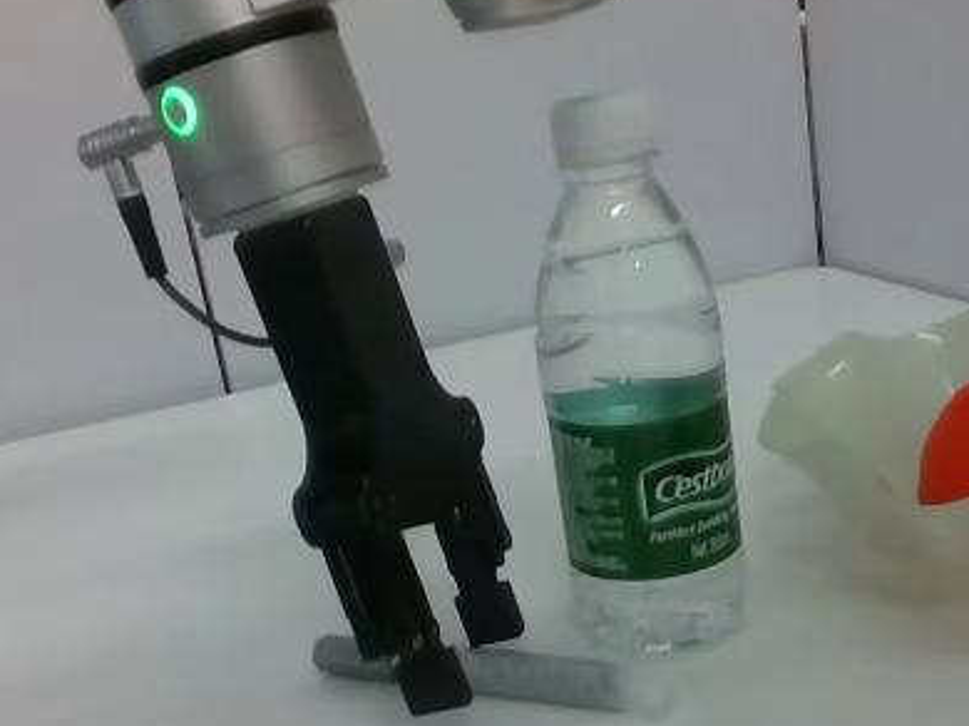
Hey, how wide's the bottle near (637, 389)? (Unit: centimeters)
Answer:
5.8 cm
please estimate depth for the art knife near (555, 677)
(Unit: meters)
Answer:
0.467 m
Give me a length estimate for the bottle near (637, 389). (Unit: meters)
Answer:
0.176 m
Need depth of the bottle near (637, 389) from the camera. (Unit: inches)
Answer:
18.3 in
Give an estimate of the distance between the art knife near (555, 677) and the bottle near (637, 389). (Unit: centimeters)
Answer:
9.3 cm
